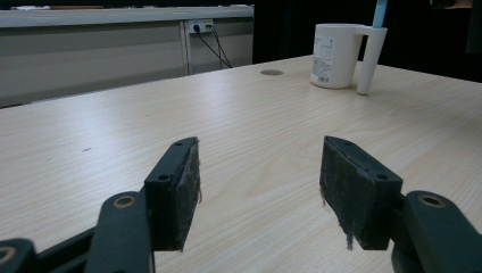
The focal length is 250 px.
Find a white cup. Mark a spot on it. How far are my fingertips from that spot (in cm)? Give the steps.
Where the fingertips would meet: pixel (262, 153), depth ~ 11.4 cm
White cup: pixel (339, 36), depth ~ 37.2 cm
Ahead = object depth - fingertip depth = 37.2 - 11.4 = 25.8 cm
Right of the fingertips ~ 13.9 cm
Down from the fingertips ~ -15.9 cm
Total distance = sqrt(ahead**2 + right**2 + down**2) = sqrt(25.8**2 + 13.9**2 + (-15.9)**2) = 33.3 cm
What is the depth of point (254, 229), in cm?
16.2
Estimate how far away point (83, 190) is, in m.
0.194
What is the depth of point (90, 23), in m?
1.223
